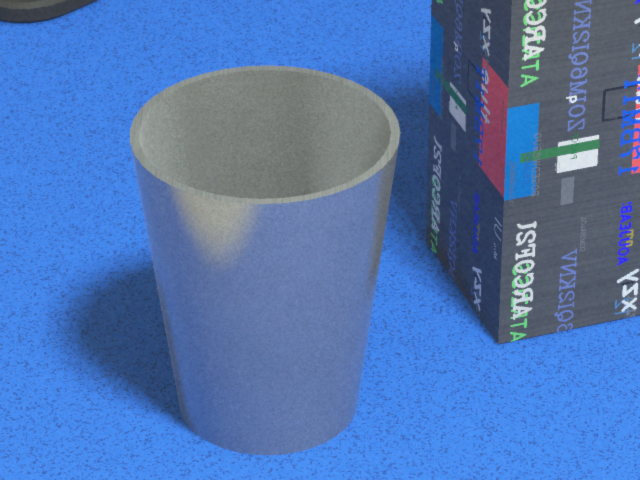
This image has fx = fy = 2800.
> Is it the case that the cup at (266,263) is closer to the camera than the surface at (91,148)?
Yes
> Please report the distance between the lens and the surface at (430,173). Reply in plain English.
Close to 1.020 metres.
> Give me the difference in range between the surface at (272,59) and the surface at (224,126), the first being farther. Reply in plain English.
Something like 0.218 metres.
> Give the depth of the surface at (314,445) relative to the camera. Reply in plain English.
Around 0.935 metres.
